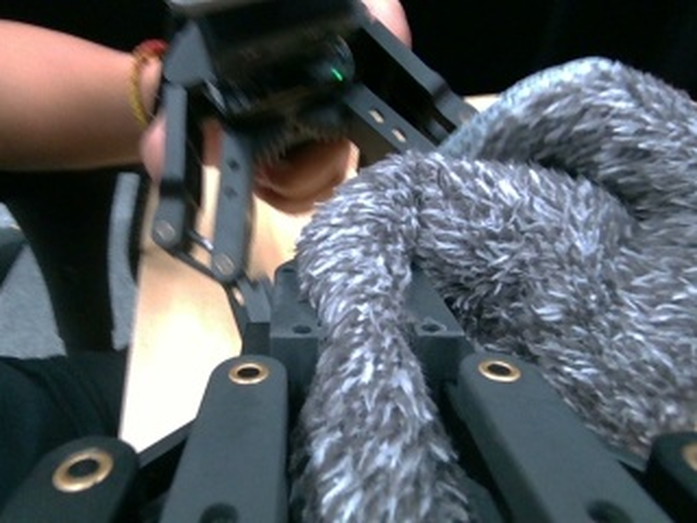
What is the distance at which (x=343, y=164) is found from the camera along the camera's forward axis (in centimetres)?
20.5

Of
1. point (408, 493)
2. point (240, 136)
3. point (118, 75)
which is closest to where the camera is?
point (408, 493)

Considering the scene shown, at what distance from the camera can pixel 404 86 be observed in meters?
0.17

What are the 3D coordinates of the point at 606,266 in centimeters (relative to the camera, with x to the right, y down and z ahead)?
(4.9, 0.1, 9.6)

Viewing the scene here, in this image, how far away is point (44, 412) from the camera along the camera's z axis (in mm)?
247

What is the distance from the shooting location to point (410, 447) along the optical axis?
5.8 centimetres

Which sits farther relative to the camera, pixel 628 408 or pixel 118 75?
pixel 118 75

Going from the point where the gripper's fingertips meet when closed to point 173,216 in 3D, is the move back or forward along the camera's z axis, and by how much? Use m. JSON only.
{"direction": "forward", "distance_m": 0.031}

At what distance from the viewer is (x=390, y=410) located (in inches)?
2.36

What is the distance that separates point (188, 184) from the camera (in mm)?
151

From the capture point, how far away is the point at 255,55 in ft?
0.47

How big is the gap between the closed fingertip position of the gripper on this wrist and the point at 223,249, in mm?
49

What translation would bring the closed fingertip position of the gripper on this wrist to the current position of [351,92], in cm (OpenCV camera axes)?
(0.3, -6.4, 4.9)

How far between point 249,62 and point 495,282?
0.10 metres

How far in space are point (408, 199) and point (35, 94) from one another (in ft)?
0.89

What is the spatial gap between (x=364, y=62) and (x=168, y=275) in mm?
205

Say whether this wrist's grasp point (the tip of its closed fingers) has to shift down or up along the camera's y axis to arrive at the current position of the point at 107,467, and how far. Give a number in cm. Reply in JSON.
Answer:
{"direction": "down", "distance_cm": 1.8}

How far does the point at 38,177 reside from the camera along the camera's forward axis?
347 millimetres

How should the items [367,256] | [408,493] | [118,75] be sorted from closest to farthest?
[408,493] < [367,256] < [118,75]

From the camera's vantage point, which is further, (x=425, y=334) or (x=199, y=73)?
(x=199, y=73)

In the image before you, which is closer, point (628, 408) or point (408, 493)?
point (408, 493)

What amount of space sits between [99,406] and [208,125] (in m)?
0.22

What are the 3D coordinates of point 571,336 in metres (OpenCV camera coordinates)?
(0.043, 0.015, 0.096)

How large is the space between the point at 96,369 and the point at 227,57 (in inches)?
10.77

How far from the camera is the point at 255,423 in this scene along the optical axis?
5.7cm

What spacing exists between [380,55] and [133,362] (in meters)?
0.20

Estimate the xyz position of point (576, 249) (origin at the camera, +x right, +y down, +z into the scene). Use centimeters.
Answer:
(4.3, -0.2, 9.4)
